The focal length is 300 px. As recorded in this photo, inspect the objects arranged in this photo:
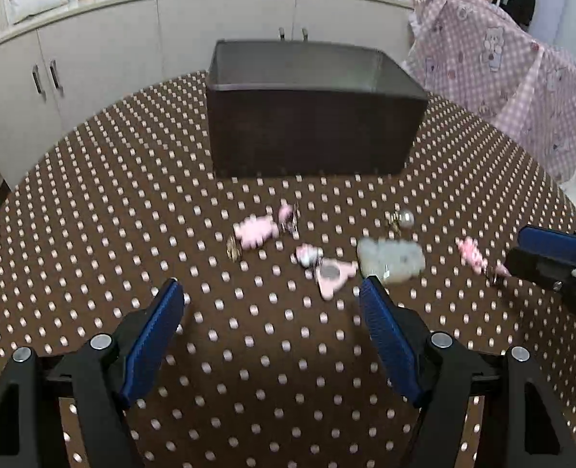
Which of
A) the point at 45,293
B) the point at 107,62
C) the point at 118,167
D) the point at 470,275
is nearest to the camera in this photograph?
the point at 45,293

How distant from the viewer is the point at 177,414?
10.4 centimetres

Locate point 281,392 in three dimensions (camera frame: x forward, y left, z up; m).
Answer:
(0.117, 0.002, -0.069)

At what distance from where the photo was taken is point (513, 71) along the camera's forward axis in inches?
19.55

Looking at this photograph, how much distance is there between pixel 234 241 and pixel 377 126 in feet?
0.364

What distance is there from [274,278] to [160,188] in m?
0.095

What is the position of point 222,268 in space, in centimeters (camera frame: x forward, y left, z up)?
(15.1, 3.3, -1.8)

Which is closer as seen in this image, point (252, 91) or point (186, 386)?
point (186, 386)

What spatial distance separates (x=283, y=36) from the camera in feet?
2.286

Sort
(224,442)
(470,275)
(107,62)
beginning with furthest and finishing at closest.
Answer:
(107,62), (470,275), (224,442)

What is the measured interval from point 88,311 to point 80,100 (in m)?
0.854

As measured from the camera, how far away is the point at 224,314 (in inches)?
5.36

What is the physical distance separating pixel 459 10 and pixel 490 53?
0.182 meters

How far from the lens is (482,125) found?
28.9 centimetres

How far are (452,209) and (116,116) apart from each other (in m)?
0.295

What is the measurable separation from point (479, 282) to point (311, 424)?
0.426 ft

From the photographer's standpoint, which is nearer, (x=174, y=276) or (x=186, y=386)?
(x=186, y=386)

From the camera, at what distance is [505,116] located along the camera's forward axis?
528 millimetres

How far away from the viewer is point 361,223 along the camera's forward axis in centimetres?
17.9

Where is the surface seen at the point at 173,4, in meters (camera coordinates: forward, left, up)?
(0.546, 0.282, 0.571)

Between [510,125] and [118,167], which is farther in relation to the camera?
[510,125]

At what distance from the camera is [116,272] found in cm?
14.3

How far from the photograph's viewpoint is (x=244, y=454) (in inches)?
3.86
